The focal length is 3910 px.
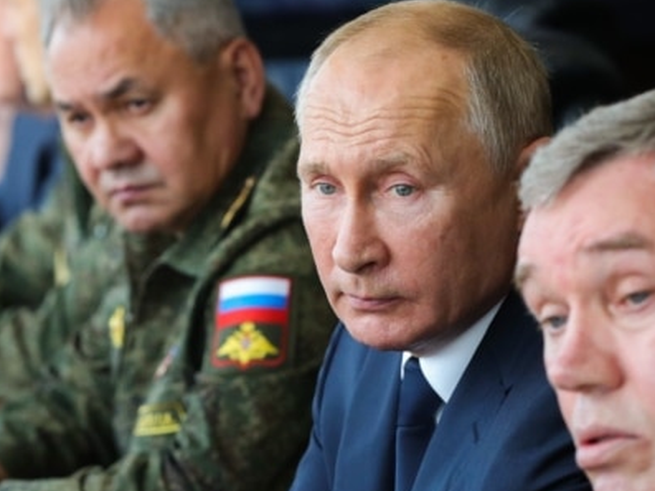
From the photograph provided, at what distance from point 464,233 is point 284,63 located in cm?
787

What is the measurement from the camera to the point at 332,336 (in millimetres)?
4610

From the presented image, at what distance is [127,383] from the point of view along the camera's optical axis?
569 centimetres

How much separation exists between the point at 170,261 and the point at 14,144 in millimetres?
4585

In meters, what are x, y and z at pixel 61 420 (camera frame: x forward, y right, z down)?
(5.85, -0.40, 0.26)

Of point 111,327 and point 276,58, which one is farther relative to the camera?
point 276,58

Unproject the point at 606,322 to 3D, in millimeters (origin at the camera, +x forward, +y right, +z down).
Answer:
(3064, 218, 60)

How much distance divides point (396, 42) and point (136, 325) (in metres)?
1.74

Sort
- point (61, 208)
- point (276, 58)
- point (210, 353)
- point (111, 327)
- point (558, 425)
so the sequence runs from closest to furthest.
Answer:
point (558, 425)
point (210, 353)
point (111, 327)
point (61, 208)
point (276, 58)

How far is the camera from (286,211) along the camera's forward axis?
17.1 feet

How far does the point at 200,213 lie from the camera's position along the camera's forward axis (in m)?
5.53

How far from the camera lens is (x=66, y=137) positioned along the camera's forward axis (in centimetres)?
574

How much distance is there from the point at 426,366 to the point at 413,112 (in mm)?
305

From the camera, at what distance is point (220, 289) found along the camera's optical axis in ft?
16.9

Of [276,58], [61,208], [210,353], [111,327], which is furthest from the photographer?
[276,58]

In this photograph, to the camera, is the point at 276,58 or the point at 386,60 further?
the point at 276,58

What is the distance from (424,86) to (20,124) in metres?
6.15

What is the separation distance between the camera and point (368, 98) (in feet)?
13.0

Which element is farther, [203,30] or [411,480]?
[203,30]

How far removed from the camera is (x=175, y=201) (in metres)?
5.50

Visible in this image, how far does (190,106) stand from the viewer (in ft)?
17.9

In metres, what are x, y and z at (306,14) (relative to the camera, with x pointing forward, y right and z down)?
(11.77, -0.06, -0.70)

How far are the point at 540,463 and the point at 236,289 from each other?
1.43 m
